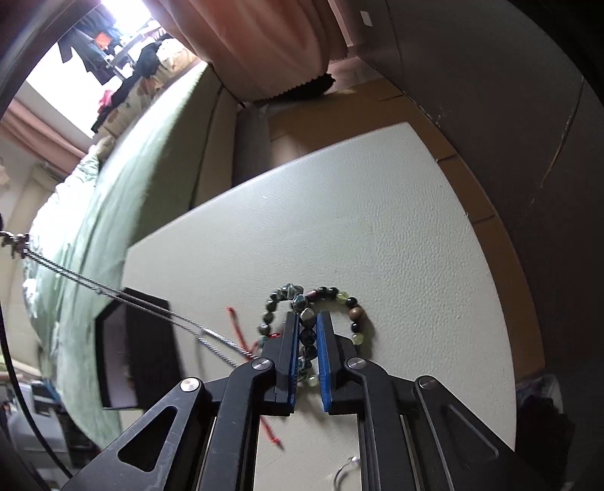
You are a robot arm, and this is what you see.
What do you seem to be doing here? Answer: Picking up or handling a beaded bracelet on a white tabletop.
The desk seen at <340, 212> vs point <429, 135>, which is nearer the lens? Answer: The desk seen at <340, 212>
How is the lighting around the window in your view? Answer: Very bright and overexposed
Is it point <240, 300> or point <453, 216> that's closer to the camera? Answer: Point <453, 216>
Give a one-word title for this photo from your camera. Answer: Bracelet
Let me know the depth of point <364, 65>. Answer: 1.016m
